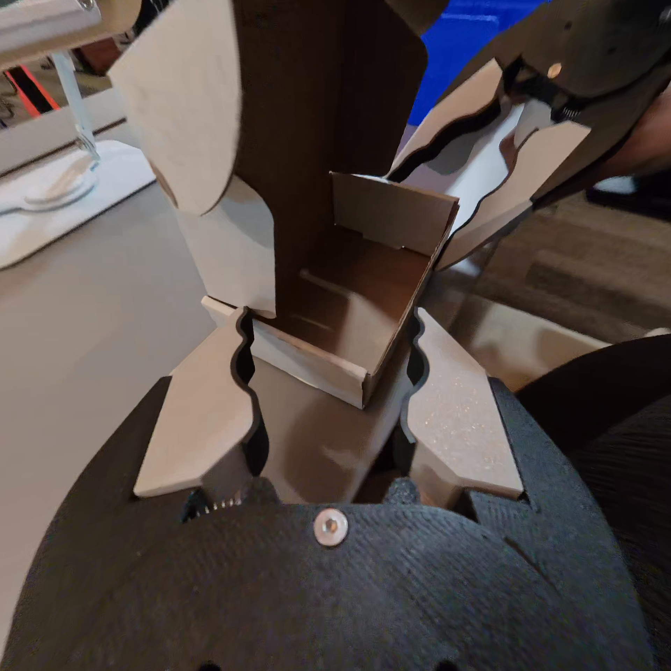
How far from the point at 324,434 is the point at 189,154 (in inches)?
5.79

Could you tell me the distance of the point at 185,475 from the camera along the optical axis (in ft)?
0.203

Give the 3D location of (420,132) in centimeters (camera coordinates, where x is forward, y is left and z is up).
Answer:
(20.0, -6.0, 14.4)

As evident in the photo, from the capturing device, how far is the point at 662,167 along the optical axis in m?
0.188

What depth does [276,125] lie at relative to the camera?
136 mm

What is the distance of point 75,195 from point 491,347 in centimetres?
48.5

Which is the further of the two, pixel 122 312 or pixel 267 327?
pixel 122 312

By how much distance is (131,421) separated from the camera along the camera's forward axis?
74mm

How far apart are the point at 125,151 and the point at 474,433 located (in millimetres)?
527

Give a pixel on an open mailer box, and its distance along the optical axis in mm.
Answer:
(308, 363), 155 mm

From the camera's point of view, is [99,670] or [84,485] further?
[84,485]

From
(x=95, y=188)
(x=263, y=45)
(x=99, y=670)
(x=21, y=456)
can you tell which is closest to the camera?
(x=99, y=670)

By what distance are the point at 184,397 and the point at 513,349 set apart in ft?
0.962

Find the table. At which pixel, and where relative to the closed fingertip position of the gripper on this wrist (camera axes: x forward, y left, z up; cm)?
(91, 326), offset (7.4, 19.7, -0.8)

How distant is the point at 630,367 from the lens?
210 mm

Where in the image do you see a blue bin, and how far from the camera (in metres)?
[454, 54], 0.301 metres

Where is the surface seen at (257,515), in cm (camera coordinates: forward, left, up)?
(5.2, 1.4, -3.3)

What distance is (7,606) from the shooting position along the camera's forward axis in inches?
5.35

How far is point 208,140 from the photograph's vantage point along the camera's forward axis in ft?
0.232

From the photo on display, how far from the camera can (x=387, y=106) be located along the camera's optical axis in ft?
0.577
